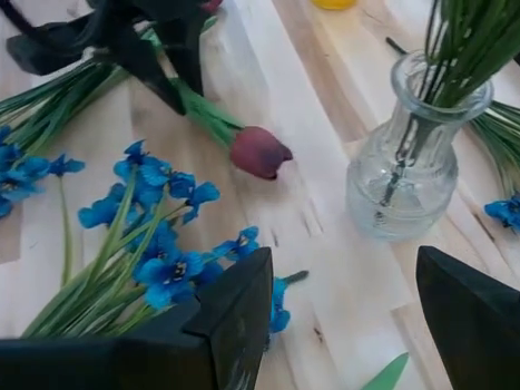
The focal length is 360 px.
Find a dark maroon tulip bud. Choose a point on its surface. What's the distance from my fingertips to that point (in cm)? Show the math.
Where the fingertips would meet: pixel (346, 263), depth: about 10.9 cm
Dark maroon tulip bud: pixel (260, 152), depth: about 27.5 cm
Ahead = object depth - fingertip depth = 27.5 - 10.9 = 16.6 cm
Right of the fingertips: about -5.0 cm
Down from the fingertips: about -5.7 cm
Total distance = sqrt(ahead^2 + right^2 + down^2) = sqrt(16.6^2 + (-5.0)^2 + (-5.7)^2) = 18.2 cm
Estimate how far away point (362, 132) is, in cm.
33.5
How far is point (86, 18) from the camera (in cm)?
24.4
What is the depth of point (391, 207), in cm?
23.3
